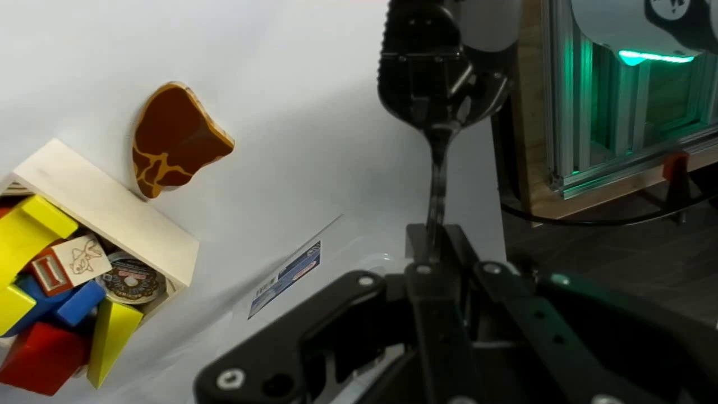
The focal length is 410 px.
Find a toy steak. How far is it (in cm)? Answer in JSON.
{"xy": [174, 134], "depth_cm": 30.5}
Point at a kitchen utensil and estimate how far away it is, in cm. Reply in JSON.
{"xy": [421, 73], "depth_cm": 14.9}
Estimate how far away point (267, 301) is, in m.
0.35
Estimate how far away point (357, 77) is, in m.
0.32
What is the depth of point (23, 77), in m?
0.28
